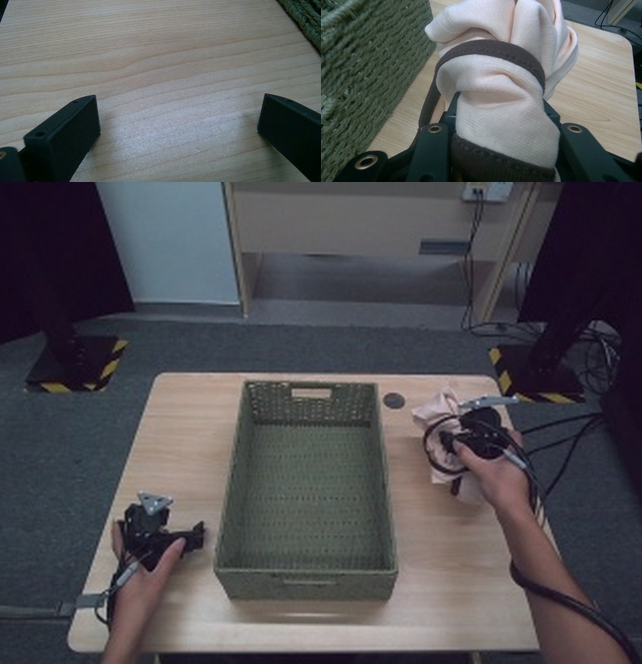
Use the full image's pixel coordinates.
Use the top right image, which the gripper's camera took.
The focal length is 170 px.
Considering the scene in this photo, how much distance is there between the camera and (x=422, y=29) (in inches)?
8.22

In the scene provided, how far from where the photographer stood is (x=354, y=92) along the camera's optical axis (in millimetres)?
146

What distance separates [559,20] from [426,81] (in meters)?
0.185

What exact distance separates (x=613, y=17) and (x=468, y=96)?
1.588 m

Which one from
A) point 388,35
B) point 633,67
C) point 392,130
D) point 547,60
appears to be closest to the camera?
point 547,60

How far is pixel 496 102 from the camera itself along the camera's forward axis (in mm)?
69

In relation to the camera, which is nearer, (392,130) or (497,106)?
(497,106)

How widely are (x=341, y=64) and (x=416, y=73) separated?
10.1 centimetres

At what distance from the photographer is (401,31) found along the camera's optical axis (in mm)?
175

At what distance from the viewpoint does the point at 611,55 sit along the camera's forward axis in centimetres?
26.8

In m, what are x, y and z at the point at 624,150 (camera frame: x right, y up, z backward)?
(0.173, -0.072, -0.198)

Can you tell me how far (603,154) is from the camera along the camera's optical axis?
5.7 centimetres

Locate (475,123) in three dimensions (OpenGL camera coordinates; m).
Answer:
(-0.002, -0.013, -0.067)

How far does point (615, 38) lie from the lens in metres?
0.288

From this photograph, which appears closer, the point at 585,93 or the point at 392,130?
the point at 392,130

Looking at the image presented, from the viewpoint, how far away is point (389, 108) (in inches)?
7.82

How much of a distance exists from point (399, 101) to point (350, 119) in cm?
6.5
